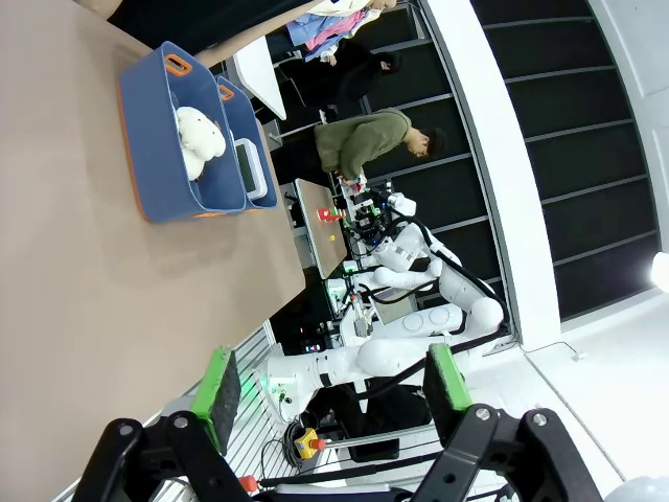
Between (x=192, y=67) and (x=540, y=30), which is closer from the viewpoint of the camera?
(x=192, y=67)

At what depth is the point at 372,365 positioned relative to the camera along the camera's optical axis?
100.3 centimetres

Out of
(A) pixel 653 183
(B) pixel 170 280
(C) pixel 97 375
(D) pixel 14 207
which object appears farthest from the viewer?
(A) pixel 653 183

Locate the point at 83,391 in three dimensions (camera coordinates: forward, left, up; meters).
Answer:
(0.314, 0.259, -0.139)

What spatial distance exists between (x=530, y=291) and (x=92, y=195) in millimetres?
4691

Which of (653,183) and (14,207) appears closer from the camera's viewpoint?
(14,207)

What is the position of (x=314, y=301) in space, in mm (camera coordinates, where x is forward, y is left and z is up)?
(2089, 111, -249)

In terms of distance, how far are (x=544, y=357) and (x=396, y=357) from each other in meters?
3.856

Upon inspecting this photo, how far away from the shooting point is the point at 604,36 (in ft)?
11.181

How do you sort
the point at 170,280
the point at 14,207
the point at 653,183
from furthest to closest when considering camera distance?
the point at 653,183 > the point at 170,280 > the point at 14,207

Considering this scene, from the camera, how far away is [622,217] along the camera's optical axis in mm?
3874

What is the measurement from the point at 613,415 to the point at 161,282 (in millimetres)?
3468

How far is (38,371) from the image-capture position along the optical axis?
10.46 inches

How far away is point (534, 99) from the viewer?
3825 millimetres

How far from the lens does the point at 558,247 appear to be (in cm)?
410.3

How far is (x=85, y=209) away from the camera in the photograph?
383mm

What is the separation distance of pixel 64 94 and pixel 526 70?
4.774 metres

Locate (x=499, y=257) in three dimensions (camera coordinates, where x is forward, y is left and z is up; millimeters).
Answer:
(4514, -2096, -14)

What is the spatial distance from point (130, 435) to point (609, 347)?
4643 millimetres

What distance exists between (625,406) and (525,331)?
194.5 cm

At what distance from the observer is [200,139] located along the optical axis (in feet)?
1.880

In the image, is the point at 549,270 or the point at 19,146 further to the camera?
the point at 549,270

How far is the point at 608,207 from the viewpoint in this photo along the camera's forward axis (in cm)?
389.1
